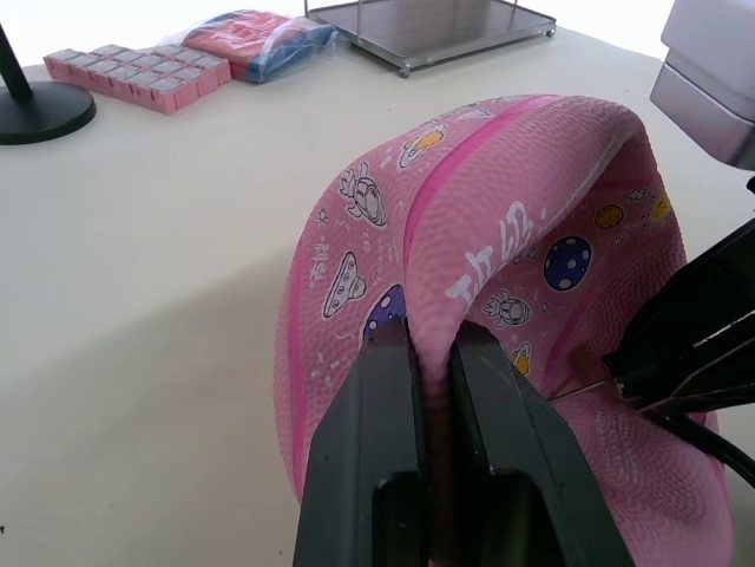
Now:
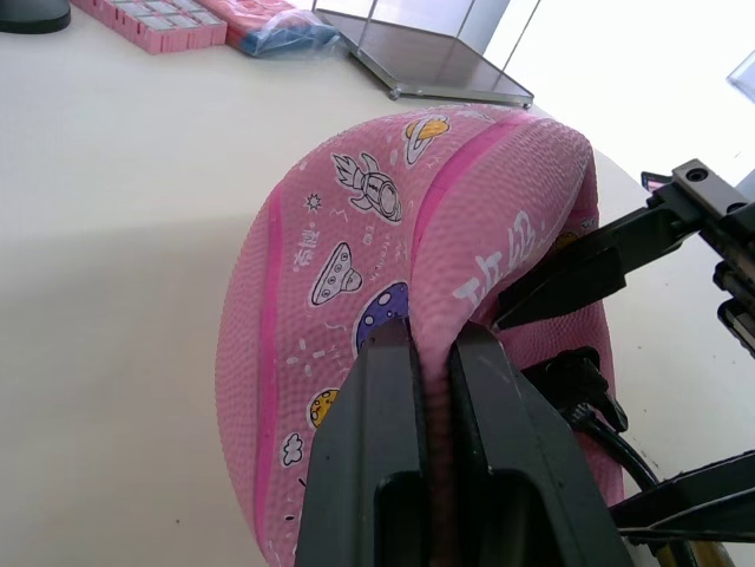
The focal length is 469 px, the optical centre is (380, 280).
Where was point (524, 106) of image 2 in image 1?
[547, 34]
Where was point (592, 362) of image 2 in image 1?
moved
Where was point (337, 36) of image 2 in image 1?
[335, 31]
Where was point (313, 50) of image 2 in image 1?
[315, 54]
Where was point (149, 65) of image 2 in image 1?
[169, 126]
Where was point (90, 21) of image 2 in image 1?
[111, 103]
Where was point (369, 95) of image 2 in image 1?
[379, 81]
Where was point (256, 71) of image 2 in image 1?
[266, 96]
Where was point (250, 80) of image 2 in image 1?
[262, 108]
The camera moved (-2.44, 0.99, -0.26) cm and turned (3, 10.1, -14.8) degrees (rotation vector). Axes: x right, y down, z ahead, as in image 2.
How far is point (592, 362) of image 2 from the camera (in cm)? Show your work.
Same point in image 1: it moved, so can't triangulate
Depth by eye ≈ 18.5 cm
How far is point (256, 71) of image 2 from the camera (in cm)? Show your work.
Same point in image 1: (266, 96)
Lens distortion: small
With the camera's turn undone = (266, 96) rotated by (-3, -10.1, 14.8) degrees = (229, 81)
Shift in x = 229 - 256 = -27 px
Pixels from centre = 229 - 380 = -151 px
Depth = (focal length * move right - pixels from centre * move ahead) / shift = (469 * (-2.44) - (-151) * (-0.26)) / (-27) = (-1144.36 - 39.26) / (-27) = -1183.62 / (-27) = 43.8 cm
